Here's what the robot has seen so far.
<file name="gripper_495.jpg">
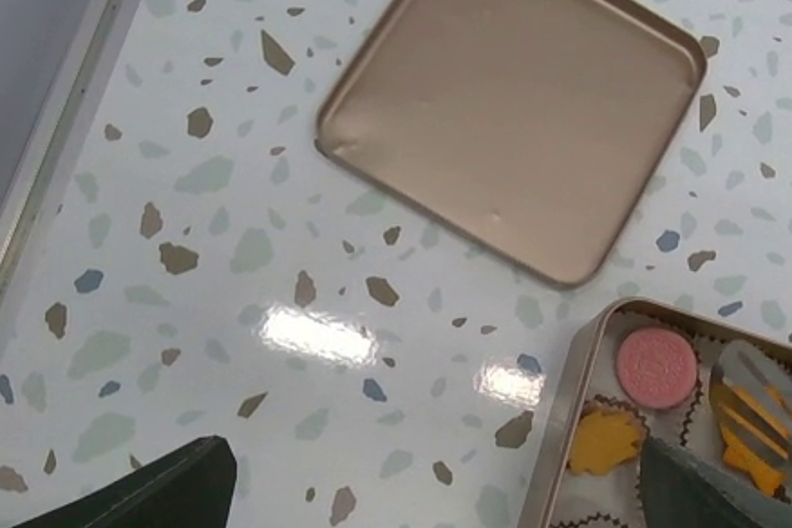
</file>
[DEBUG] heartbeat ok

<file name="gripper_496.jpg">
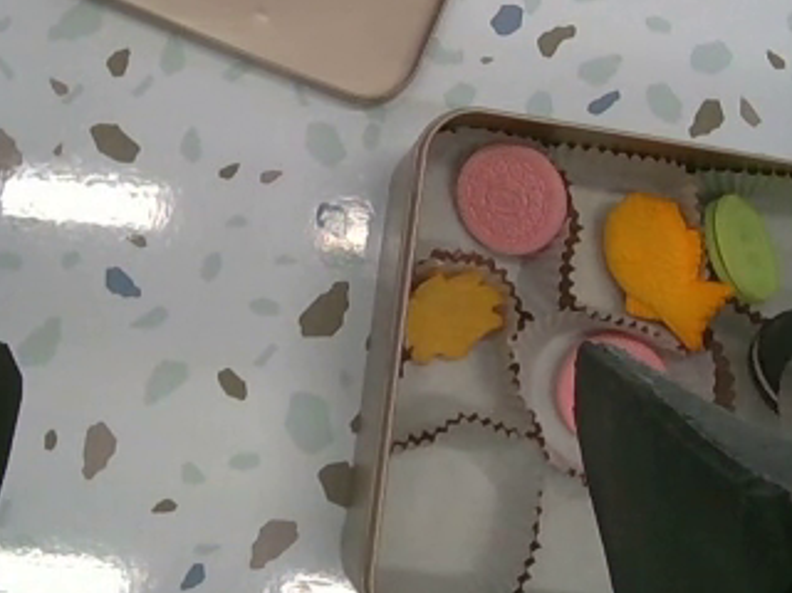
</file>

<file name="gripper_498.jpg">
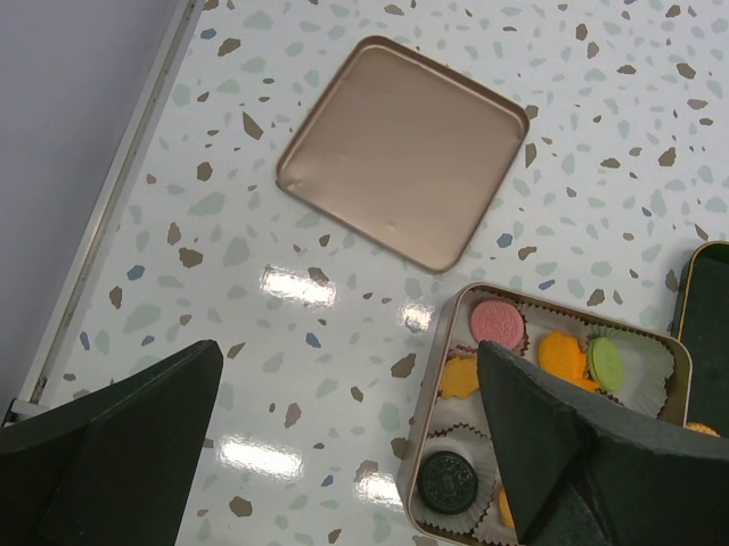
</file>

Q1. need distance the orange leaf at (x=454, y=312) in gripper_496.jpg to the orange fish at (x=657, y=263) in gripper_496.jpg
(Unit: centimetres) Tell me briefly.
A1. Best guess: 8.1 cm.

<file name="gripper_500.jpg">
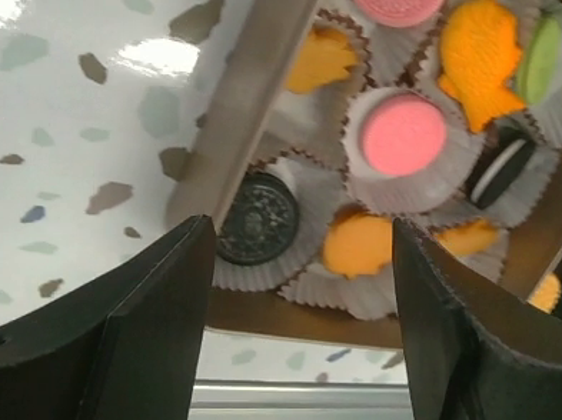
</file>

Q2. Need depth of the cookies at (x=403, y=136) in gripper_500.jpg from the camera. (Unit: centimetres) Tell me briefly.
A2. 27.8 cm from the camera.

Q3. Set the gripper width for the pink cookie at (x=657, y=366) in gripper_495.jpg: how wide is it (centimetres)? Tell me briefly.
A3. Something like 4.2 cm.

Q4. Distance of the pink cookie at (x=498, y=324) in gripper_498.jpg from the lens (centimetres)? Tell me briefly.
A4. The depth is 35.9 cm.

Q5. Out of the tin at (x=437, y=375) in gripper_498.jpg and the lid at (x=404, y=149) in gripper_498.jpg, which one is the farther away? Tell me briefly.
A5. The lid, I'd say.

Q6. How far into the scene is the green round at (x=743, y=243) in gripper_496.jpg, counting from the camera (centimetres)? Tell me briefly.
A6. About 37.4 cm from the camera.

